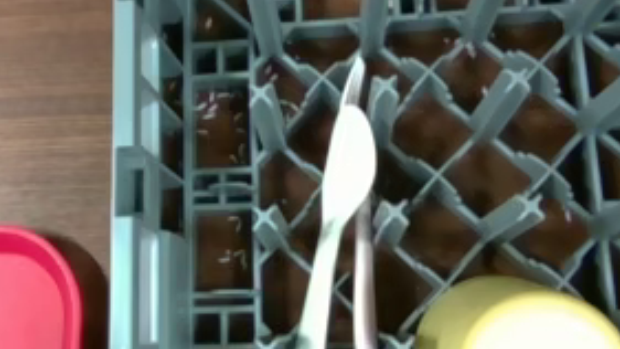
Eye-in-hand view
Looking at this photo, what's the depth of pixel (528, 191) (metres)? 0.351 metres or so.
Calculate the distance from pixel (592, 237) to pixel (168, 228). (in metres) They're about 0.204 metres apart.
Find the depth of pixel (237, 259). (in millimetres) I'd say 368 millimetres.
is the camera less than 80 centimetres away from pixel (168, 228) yes
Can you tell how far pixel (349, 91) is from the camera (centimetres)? Its depth is about 34.0 centimetres.
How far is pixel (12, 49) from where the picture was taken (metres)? Pixel (12, 49) sits about 0.409 metres away.
